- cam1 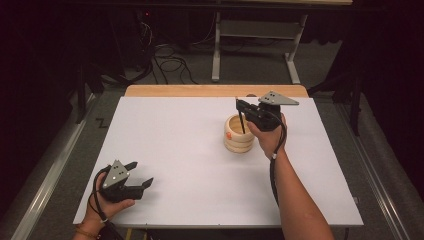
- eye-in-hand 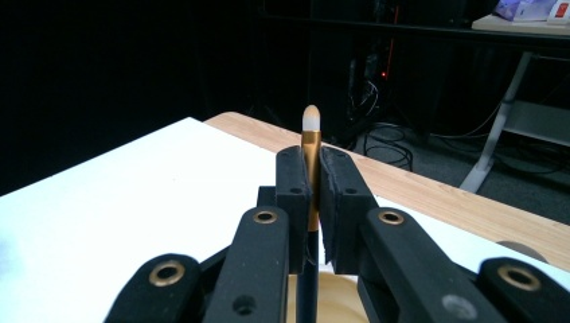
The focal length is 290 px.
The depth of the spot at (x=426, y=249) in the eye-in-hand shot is 61 mm.
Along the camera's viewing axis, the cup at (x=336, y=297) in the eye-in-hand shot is 173 mm out.
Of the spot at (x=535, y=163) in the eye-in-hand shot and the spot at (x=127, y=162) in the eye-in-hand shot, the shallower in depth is the spot at (x=127, y=162) in the eye-in-hand shot.
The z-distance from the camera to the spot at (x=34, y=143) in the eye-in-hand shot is 889 mm.
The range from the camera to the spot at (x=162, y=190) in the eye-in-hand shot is 384 mm.
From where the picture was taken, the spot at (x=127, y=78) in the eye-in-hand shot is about 1033 mm away.
